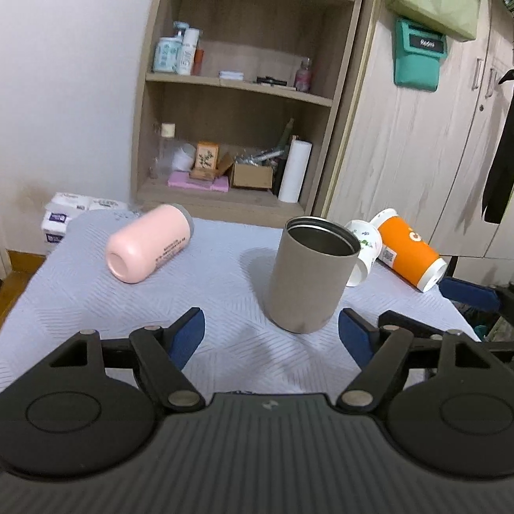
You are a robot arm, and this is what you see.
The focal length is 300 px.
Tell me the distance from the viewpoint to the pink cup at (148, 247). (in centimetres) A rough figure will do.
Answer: 30 cm
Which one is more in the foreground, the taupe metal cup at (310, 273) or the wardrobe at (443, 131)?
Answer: The taupe metal cup
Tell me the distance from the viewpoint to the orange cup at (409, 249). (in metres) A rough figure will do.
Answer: 0.42 m
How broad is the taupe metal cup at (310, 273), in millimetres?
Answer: 71 mm
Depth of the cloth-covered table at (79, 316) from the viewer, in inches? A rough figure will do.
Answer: 10 in
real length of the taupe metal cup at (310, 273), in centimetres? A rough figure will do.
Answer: 12 cm
